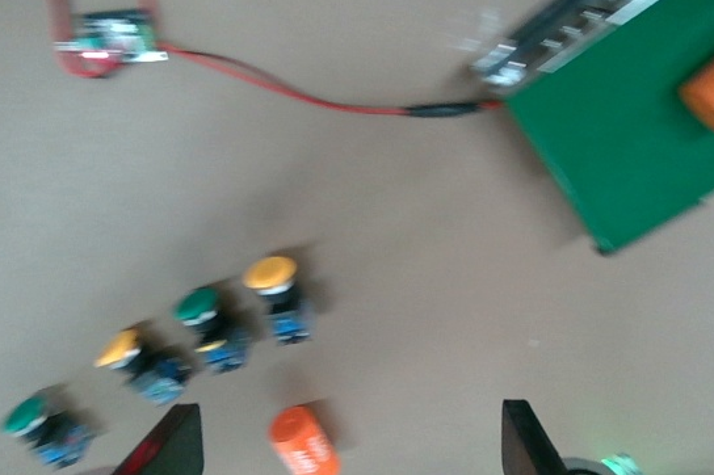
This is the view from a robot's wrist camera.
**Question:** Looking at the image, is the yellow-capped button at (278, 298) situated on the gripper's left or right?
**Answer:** Hmm, left.

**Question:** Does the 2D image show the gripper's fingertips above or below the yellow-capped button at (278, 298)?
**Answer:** The gripper's fingertips appear below the yellow-capped button at (278, 298) in the 2D image.

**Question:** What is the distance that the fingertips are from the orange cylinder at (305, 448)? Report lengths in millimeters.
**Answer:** The gap is 392 millimeters.

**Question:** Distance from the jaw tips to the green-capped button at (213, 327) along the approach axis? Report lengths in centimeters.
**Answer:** Looks like 29.3 centimeters.

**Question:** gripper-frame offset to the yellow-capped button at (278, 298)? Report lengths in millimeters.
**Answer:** You'd move 84 millimeters left, 29 millimeters down and 273 millimeters forward.

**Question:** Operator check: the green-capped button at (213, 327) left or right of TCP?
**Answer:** Left, I think.

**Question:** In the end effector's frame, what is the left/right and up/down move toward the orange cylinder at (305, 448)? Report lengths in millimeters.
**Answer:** To center the orange cylinder at (305, 448) on the tool axis, the gripper moves 73 millimeters left and 197 millimeters down.

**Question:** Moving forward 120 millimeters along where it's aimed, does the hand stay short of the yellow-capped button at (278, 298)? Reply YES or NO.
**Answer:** YES.

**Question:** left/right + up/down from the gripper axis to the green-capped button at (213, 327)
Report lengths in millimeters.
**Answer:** The alignment correction needed for the green-capped button at (213, 327) in the end effector's frame is 149 millimeters left and 61 millimeters down.

